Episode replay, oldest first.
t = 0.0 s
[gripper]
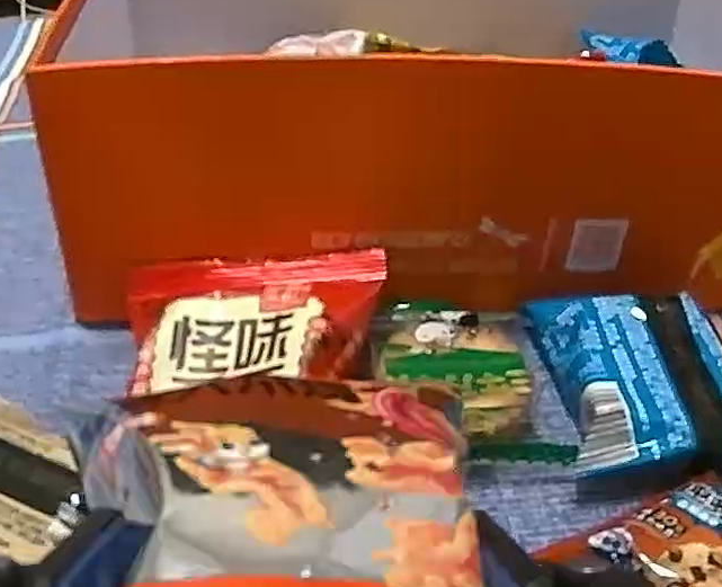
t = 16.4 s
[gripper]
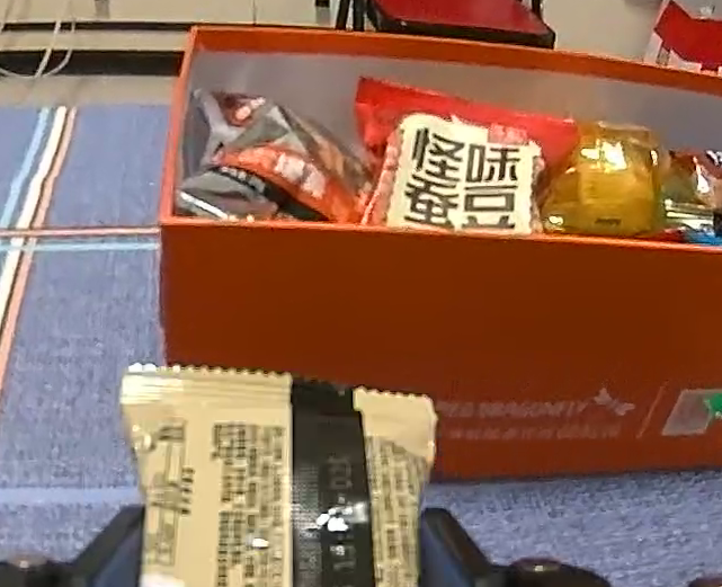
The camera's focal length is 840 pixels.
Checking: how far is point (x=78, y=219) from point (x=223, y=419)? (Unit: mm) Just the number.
281
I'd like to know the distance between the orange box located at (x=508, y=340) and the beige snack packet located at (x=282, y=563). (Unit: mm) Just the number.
136
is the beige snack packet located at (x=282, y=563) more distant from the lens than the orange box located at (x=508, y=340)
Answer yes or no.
no
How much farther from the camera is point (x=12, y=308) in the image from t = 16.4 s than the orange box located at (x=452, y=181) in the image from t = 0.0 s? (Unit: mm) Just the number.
79
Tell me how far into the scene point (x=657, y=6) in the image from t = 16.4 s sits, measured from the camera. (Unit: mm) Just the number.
1516
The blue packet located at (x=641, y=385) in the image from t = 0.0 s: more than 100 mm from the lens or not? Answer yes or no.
yes
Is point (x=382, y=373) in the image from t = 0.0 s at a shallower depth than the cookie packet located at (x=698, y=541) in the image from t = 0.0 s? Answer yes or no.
no
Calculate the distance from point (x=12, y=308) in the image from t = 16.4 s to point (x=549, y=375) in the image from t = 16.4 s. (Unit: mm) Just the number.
227
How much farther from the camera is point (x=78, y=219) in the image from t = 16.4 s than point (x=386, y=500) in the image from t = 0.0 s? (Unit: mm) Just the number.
277
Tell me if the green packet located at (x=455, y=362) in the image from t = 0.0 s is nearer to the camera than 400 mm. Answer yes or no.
yes
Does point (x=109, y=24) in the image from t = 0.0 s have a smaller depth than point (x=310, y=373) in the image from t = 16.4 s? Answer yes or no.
no
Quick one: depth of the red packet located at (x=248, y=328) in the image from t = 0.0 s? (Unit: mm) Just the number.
251
